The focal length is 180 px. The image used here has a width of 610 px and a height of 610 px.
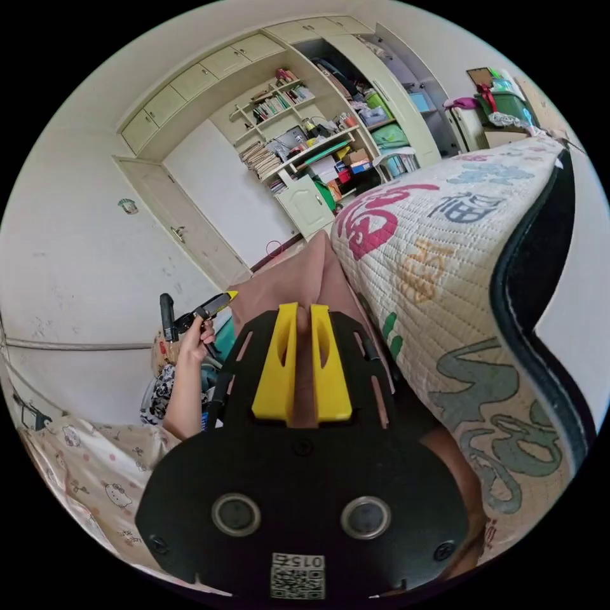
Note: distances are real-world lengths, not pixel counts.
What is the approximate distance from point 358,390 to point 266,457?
0.139 feet

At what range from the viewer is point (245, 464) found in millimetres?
39

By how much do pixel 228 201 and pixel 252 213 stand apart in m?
0.465

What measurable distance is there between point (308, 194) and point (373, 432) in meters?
2.852

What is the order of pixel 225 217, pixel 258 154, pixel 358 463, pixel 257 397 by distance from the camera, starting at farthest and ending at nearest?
1. pixel 225 217
2. pixel 258 154
3. pixel 257 397
4. pixel 358 463

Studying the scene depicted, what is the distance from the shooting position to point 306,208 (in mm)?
2439

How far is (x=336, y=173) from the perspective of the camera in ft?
7.723

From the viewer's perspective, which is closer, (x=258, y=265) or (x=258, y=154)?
(x=258, y=154)

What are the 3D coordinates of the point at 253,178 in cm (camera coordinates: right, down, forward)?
(-79.3, -206.1, 236.3)

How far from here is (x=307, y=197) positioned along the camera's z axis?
2.352m

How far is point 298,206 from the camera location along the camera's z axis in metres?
2.409

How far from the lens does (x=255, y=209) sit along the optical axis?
2650mm

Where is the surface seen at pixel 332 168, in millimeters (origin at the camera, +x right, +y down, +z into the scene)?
(466, -2202, 2295)

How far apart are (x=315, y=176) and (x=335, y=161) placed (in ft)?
1.323

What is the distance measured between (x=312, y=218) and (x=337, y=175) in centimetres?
86.5

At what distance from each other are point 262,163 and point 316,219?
1148 millimetres

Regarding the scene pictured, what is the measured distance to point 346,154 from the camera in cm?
210.8

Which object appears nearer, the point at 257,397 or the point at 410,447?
the point at 410,447

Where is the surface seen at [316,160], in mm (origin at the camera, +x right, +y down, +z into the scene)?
(205, -2207, 2143)

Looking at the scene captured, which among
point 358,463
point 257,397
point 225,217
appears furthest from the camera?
point 225,217

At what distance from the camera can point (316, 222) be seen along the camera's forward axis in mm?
2563

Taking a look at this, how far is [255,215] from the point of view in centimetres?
270.9

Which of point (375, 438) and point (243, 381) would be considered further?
point (243, 381)
